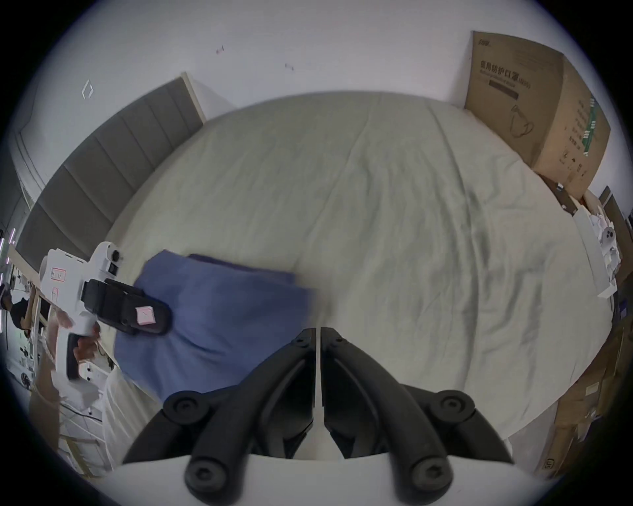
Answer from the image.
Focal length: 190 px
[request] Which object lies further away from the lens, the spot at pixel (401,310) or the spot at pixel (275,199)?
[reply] spot at pixel (275,199)
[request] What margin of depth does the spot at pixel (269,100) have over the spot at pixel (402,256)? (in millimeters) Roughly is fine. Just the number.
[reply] 546
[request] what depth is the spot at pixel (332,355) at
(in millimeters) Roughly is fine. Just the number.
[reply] 79
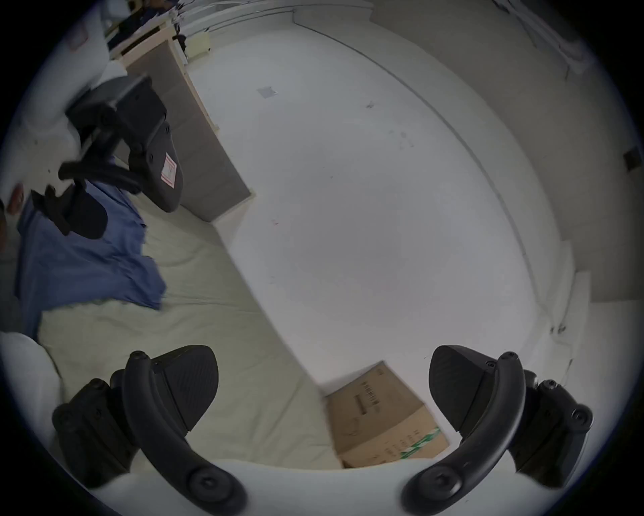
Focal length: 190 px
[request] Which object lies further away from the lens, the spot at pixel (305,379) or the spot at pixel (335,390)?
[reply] spot at pixel (335,390)
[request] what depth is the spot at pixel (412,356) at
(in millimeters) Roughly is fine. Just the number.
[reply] 1208
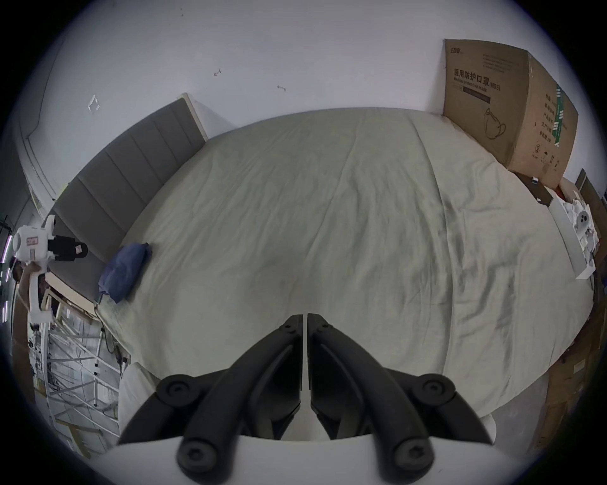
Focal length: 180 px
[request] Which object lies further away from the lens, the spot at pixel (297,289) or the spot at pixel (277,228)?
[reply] spot at pixel (277,228)
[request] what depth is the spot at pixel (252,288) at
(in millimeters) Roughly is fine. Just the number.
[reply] 260
